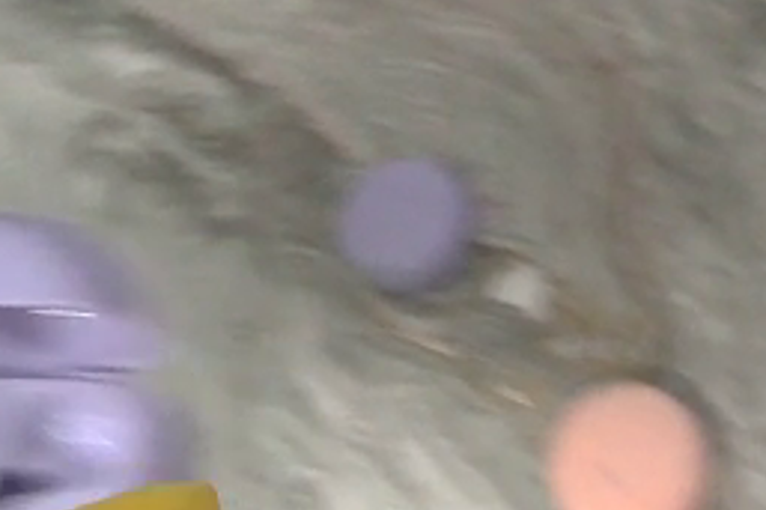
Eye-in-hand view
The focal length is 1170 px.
1. Pretend the robot grabs the pink round disc located at (627, 472) and brings it to the lilac disc located at (406, 222). Does the gripper carry it left or right in the frame?
Left.
2. So the gripper opens to 2 cm. Is the lilac disc located at (406, 222) too wide for it? (Y/N)
Y.
3. To get to the pink round disc located at (627, 472), what vertical direction in the photo does the lilac disc located at (406, 222) need to move in?
Down.
